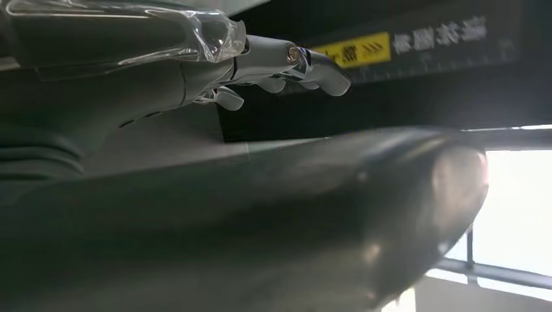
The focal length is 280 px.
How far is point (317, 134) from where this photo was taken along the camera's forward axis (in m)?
0.293

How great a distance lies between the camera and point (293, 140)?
0.312m

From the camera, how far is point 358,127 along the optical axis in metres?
0.266
